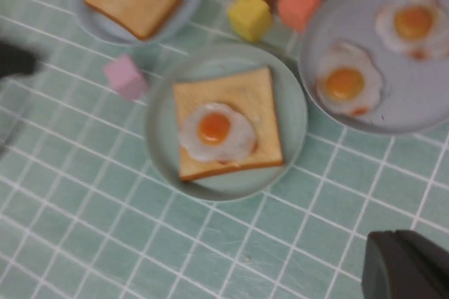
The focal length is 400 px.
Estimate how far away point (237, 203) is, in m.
0.438
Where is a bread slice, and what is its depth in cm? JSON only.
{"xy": [242, 90], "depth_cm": 45.0}
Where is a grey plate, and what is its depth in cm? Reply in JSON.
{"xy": [430, 87], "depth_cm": 42.1}
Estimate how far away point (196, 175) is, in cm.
43.9
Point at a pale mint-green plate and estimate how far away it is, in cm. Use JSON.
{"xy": [224, 60], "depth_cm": 48.0}
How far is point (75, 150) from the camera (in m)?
0.501
